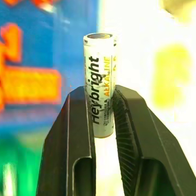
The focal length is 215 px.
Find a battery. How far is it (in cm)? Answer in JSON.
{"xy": [100, 84], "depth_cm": 8.7}
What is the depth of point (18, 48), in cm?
20.8
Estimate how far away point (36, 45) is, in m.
0.22
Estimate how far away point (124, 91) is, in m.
0.09
